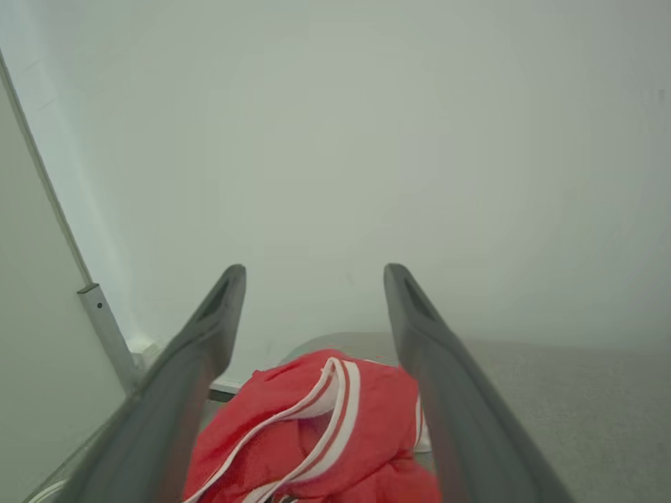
The camera sees the garment at pixel column 316, row 434 at a depth of 8.6 in.
The difference in camera distance, the spot at column 82, row 406 minus the spot at column 627, row 149, is 9.7 in.
The direct distance between the metal post at pixel column 103, row 328 and the garment at pixel column 316, row 434 works out to 28.7 in.
The metal post at pixel column 103, row 328 sits 28.6 in from the camera.
The depth of the spot at column 630, row 127 is 16.9 in.
The depth of the spot at column 539, row 36 is 16.9 in.
Between the spot at column 363, row 365 and the spot at column 529, row 191, the one closer to the camera is the spot at column 363, row 365.
